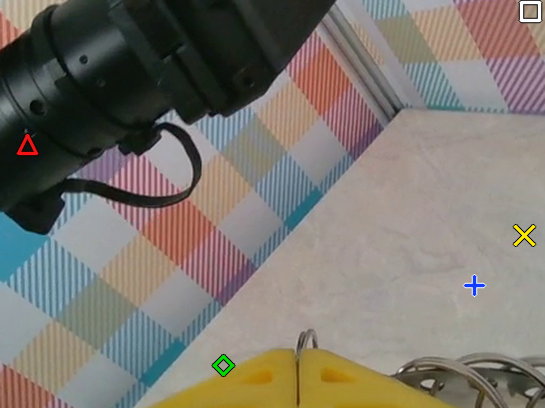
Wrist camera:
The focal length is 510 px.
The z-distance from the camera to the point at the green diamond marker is 699mm.
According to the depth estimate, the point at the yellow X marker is 527mm from the camera.
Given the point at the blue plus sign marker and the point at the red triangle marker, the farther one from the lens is the point at the blue plus sign marker.
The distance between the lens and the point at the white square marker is 553mm.
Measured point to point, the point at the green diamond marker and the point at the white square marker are 580mm apart.
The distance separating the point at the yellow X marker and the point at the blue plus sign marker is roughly 75mm.
